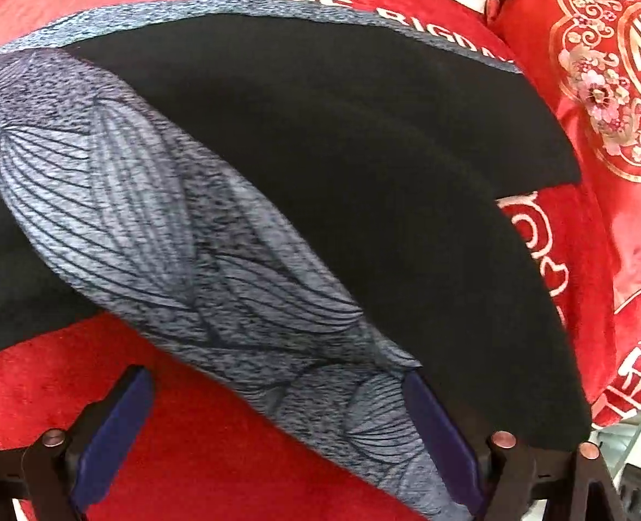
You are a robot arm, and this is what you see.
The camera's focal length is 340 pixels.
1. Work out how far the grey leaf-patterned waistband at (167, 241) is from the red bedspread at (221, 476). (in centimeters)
roughly 9.2 cm
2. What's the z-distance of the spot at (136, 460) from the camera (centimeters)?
roughly 9.8 cm
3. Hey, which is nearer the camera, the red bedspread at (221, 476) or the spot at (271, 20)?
the red bedspread at (221, 476)
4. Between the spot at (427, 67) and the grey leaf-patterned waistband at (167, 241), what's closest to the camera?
the grey leaf-patterned waistband at (167, 241)
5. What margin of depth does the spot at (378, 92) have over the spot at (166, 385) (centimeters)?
roughly 6.6 cm
